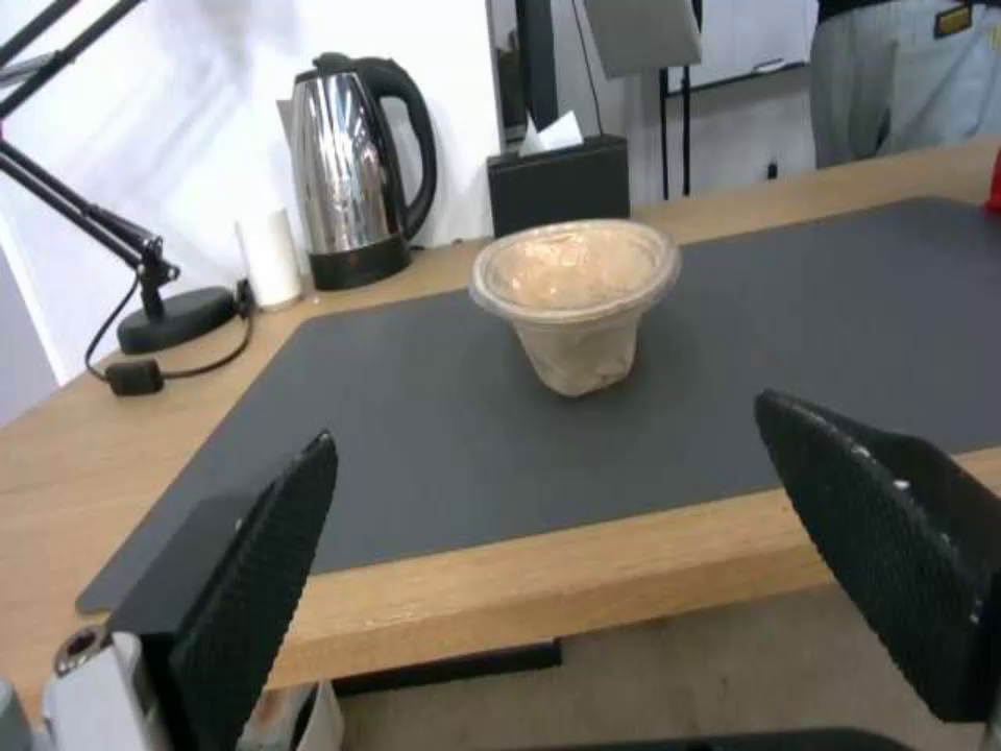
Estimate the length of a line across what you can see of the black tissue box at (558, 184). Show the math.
Actual size ≈ 19.7 cm
Endpoints: (490, 195), (627, 174)
Apparent size = √((627 − 490)² + (195 − 174)²) = 139 px
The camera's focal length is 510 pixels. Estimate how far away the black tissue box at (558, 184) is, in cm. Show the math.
Distance = focal length × actual size / apparent size = 510 × 19.7 / 139 = 72.3 cm
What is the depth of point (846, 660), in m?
1.176
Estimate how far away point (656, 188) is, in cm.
298.0
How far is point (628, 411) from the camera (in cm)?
33.5
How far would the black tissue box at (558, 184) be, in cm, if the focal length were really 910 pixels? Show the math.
Distance = focal length × actual size / apparent size = 910 × 19.7 / 139 = 129.0 cm
